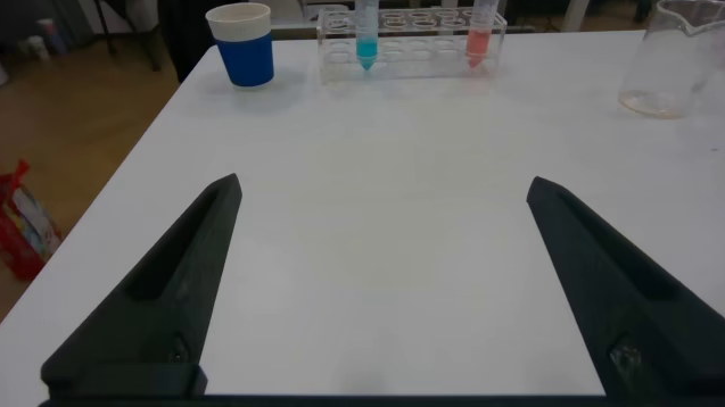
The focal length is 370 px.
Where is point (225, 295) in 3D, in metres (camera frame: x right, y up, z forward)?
(-0.098, -0.065, 0.260)

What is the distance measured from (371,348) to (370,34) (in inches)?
14.96

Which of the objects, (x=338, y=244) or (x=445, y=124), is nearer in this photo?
(x=338, y=244)

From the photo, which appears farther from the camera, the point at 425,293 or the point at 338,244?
the point at 338,244

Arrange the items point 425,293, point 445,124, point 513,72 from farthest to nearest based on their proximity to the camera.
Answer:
1. point 513,72
2. point 445,124
3. point 425,293

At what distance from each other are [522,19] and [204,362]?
3.357 m

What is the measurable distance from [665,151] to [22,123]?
100.35 inches

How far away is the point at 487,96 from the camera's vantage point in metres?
0.465

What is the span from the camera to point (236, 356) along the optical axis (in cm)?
22.8

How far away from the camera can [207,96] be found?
473 millimetres

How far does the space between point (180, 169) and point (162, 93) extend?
2.030m

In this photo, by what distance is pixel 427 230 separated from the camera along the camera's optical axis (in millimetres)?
303

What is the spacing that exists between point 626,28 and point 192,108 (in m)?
3.287

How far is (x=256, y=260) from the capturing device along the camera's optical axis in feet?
0.925

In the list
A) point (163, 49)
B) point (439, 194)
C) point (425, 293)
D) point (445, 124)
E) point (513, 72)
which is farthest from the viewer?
point (163, 49)

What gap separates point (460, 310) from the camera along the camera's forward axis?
250 millimetres

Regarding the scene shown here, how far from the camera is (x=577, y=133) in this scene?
1.321ft

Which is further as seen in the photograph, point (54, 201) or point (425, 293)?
point (54, 201)

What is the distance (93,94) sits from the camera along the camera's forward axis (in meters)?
2.056

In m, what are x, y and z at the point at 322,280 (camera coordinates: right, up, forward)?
(-0.029, -0.056, 0.268)

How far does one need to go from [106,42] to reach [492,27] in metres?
3.171

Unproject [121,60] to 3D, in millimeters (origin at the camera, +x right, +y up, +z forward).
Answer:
(-1623, 961, 2413)

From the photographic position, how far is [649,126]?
0.413m
